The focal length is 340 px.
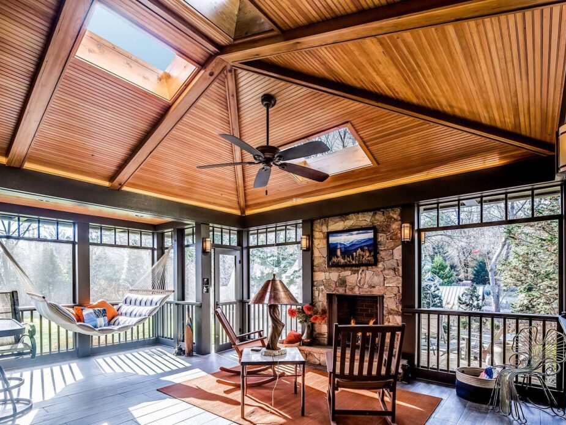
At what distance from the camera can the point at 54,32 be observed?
3.20 m

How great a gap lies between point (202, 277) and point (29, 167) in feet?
11.0

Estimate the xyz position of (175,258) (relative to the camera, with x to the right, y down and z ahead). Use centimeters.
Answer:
(-235, 102, 759)

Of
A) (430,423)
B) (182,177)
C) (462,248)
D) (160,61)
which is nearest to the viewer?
(430,423)

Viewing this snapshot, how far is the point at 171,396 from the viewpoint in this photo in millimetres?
4403

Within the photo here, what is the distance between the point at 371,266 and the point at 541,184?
258 cm

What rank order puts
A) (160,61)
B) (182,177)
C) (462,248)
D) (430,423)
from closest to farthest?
(430,423)
(160,61)
(462,248)
(182,177)

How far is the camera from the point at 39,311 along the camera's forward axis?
17.1ft

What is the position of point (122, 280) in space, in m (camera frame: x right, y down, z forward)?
(-3.47, 1.47, 7.53)

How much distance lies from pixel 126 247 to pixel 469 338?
6807 mm

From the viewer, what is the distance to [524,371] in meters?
3.51

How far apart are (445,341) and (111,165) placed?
570 cm

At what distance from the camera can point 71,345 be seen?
21.8 ft

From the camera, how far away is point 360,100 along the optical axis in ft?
12.9

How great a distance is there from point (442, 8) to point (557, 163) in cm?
135

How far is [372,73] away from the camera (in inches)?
137

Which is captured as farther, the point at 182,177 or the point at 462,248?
the point at 182,177

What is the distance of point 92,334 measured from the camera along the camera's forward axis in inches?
210

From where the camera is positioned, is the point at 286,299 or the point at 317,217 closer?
the point at 286,299

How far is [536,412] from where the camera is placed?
368 centimetres

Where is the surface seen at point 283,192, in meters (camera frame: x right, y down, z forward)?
(0.02, -0.39, 6.68)

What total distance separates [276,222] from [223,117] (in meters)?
2.49

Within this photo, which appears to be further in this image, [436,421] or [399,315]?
[399,315]
